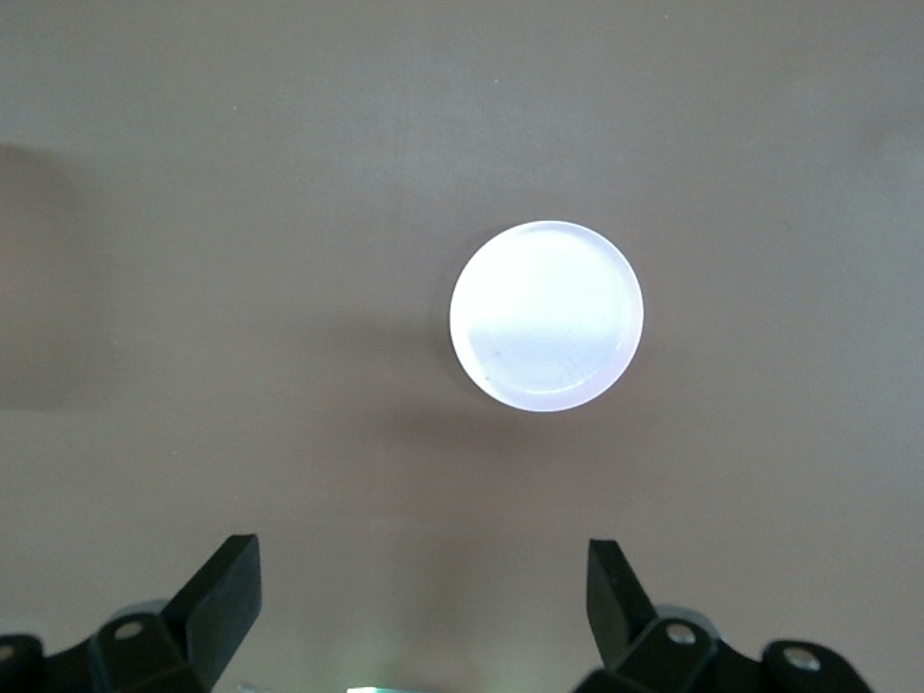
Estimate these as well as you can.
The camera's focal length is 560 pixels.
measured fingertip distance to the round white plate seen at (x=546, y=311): 40.0 centimetres
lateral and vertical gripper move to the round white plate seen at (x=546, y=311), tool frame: 9.2 centimetres right, then 5.2 centimetres up
